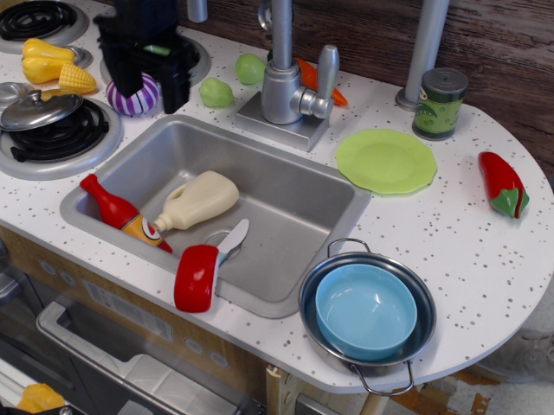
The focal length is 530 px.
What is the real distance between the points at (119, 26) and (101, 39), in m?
0.04
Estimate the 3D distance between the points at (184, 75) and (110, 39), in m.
0.08
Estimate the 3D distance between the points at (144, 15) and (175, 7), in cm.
3.9
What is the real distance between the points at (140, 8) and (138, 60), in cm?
5.6
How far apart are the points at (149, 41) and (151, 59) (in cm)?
2.1
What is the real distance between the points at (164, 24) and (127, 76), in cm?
6.8
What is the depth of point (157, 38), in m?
0.43
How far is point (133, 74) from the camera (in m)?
0.48
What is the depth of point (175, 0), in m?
0.44
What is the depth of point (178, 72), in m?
0.44
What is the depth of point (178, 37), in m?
0.43
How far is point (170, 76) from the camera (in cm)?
43.1
